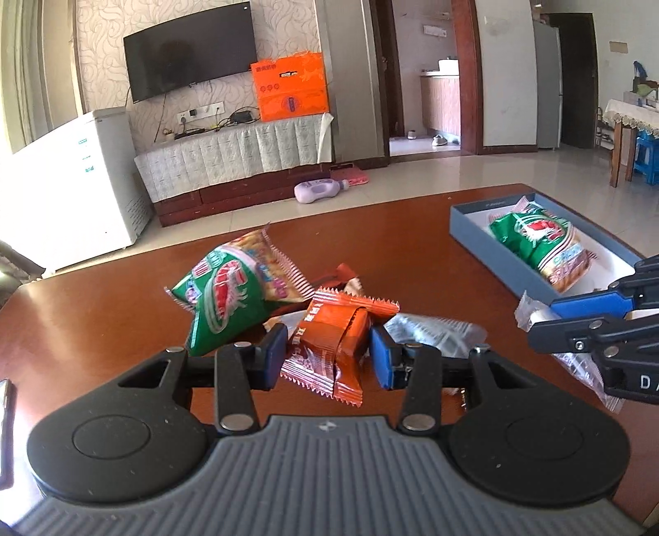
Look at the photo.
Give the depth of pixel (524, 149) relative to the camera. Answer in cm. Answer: 249.6
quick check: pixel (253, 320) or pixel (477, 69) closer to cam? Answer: pixel (253, 320)
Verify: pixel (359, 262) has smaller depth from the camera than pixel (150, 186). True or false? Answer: True
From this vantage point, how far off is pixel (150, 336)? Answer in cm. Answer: 28.1
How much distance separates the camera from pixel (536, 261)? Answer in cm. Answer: 25.6
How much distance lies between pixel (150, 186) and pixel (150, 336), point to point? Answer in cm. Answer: 170.2
